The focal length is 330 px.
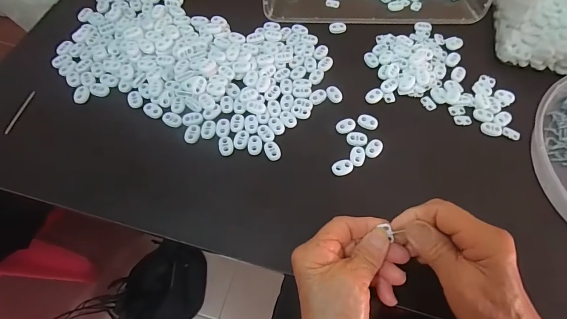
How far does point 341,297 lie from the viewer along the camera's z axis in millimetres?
230

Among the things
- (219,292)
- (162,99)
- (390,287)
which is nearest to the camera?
(390,287)

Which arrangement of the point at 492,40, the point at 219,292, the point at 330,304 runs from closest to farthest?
the point at 330,304 → the point at 492,40 → the point at 219,292

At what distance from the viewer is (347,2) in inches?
17.86

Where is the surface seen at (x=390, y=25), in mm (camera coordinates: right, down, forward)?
(145, -182, 437)

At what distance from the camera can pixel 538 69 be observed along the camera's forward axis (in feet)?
1.322

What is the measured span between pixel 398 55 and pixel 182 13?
28.8 centimetres

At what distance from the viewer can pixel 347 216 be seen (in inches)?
10.68

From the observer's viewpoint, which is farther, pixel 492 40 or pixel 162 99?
pixel 492 40

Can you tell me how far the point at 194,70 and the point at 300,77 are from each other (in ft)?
0.417

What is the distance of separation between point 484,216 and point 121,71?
428 millimetres

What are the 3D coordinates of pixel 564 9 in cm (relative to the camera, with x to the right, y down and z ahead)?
(34.9, -18.6, 39.3)

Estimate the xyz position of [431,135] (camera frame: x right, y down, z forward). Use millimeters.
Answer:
(167, -28, 365)

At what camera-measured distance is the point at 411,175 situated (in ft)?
1.123

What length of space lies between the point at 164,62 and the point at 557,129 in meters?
0.465

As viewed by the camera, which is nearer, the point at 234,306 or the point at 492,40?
the point at 492,40

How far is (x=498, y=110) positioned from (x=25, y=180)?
1.746ft

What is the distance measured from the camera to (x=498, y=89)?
389 mm

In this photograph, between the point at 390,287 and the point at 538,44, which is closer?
the point at 390,287

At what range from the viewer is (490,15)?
0.441 m

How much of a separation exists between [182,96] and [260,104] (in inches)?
3.57

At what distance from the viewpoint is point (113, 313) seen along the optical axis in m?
0.956

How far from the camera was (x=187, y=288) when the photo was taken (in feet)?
3.279
